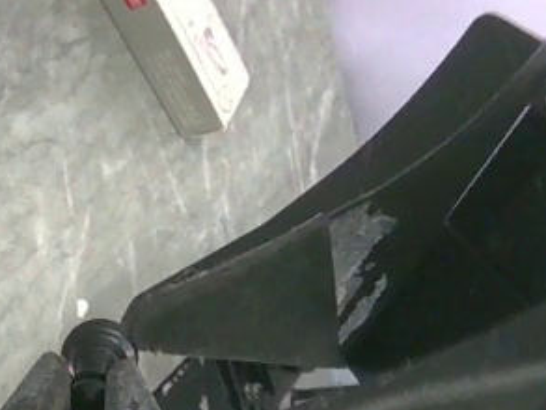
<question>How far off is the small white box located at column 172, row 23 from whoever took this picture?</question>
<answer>approximately 0.465 metres</answer>
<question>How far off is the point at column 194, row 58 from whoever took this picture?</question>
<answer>approximately 0.481 metres</answer>
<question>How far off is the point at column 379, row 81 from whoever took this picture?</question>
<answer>approximately 0.823 metres</answer>
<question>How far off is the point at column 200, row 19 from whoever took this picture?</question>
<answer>approximately 0.490 metres</answer>
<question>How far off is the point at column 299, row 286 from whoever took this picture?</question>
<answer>approximately 0.205 metres</answer>
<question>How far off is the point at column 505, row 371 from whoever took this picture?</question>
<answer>approximately 0.160 metres</answer>
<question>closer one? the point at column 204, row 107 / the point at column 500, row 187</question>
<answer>the point at column 500, row 187</answer>
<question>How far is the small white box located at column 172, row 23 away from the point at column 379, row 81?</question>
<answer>approximately 0.391 metres</answer>
